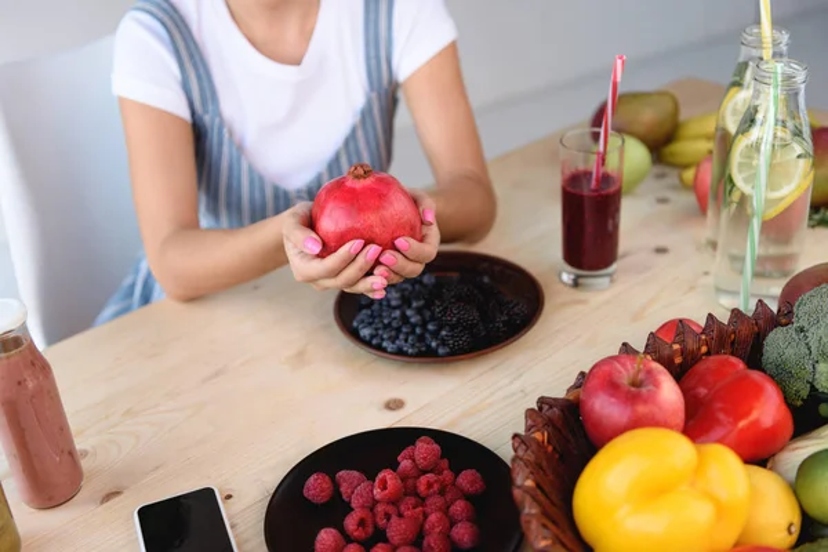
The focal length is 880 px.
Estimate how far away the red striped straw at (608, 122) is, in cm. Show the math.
Opposite edges: (621, 55), (593, 189)
Physical size ≈ 18.4 cm
Apparent size = √((621 - 593)² + (189 - 55)²) = 137 px
Depth = focal length · physical size / apparent size = 880 · 18.4 / 137 = 118.2 cm
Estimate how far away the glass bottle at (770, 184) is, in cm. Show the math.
Opposite edges: (776, 59), (746, 310)
Physical size ≈ 34.0 cm
Apparent size = √((776 - 746)² + (310 - 59)²) = 253 px
Depth = focal length · physical size / apparent size = 880 · 34.0 / 253 = 118.3 cm
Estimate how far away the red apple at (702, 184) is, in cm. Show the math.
Opposite edges: (710, 154), (702, 214)
Physical size ≈ 9.8 cm
Apparent size = √((710 - 702)² + (214 - 154)²) = 61 px
Depth = focal length · physical size / apparent size = 880 · 9.8 / 61 = 141.4 cm
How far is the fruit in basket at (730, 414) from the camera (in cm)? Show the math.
Opposite edges: (685, 422), (794, 422)
Physical size ≈ 10.1 cm
Apparent size = 794 - 685 = 109 px
Depth = focal length · physical size / apparent size = 880 · 10.1 / 109 = 81.5 cm
